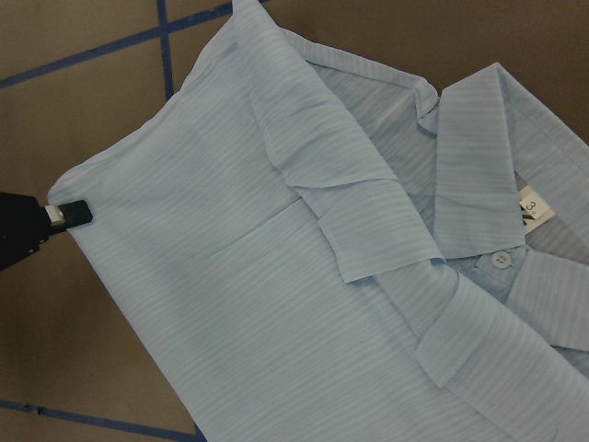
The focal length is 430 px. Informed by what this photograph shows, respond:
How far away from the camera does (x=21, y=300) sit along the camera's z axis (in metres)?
0.499

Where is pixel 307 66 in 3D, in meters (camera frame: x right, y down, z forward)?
(0.009, -0.112, 0.312)

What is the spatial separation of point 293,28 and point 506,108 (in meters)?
0.173

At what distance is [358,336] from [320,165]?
0.130m

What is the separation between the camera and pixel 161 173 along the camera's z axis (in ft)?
1.236

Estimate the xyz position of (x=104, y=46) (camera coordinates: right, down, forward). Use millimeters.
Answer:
(-190, -172, 422)

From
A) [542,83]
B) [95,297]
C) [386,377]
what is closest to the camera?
[542,83]

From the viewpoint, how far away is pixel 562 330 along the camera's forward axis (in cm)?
26.8

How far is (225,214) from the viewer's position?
0.357 m

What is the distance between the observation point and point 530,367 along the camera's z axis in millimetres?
259

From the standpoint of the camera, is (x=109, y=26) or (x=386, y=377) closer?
(x=386, y=377)

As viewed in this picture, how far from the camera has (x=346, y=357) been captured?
31.9cm

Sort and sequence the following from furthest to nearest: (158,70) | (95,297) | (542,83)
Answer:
(95,297) > (158,70) > (542,83)

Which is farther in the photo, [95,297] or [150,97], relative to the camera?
[95,297]

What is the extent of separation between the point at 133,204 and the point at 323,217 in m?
0.188

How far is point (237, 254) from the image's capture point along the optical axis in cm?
35.6

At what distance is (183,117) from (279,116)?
98 millimetres

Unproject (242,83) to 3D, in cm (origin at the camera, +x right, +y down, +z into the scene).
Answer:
(-4.4, -11.2, 35.1)

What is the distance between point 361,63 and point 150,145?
19.7cm

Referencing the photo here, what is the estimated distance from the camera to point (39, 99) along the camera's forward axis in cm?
46.7

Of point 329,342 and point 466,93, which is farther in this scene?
point 329,342

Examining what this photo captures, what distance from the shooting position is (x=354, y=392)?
0.318 meters

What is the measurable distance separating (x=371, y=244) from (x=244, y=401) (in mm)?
177
